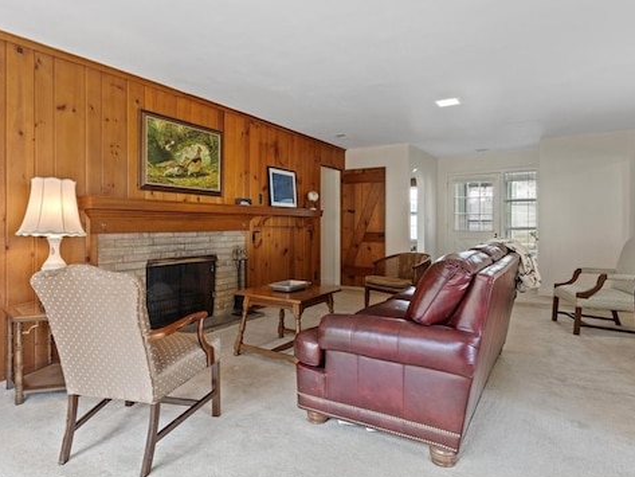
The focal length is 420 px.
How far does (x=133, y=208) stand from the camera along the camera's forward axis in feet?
11.4

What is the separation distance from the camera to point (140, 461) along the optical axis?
196 centimetres

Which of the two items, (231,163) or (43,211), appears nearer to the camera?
(43,211)

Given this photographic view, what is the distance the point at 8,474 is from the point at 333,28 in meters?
2.96

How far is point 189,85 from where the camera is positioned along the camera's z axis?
3847 mm

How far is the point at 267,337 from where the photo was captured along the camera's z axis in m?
4.06

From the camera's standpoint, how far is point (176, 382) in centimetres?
206

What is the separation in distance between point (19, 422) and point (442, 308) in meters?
2.34

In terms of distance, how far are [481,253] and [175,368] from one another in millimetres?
1792

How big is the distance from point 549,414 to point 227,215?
3.36 m

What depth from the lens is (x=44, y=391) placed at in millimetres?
2589

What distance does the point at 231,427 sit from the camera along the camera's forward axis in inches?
90.4

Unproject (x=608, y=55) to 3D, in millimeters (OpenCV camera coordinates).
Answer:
(2190, -1382, 3288)

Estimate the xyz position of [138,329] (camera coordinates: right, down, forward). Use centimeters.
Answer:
(-77, 39, 180)

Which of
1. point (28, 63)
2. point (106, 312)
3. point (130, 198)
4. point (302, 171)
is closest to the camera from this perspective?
point (106, 312)

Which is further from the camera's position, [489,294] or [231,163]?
[231,163]

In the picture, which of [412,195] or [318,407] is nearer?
[318,407]

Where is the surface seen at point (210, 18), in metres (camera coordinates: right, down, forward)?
(-0.67, -1.37, 2.56)

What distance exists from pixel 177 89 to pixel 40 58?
123 centimetres

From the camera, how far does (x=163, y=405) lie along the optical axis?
256 centimetres

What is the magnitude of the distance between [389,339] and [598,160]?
222 inches

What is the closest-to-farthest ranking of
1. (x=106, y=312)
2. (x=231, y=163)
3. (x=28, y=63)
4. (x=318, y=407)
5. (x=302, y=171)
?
(x=106, y=312), (x=318, y=407), (x=28, y=63), (x=231, y=163), (x=302, y=171)

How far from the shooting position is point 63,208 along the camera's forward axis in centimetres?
276
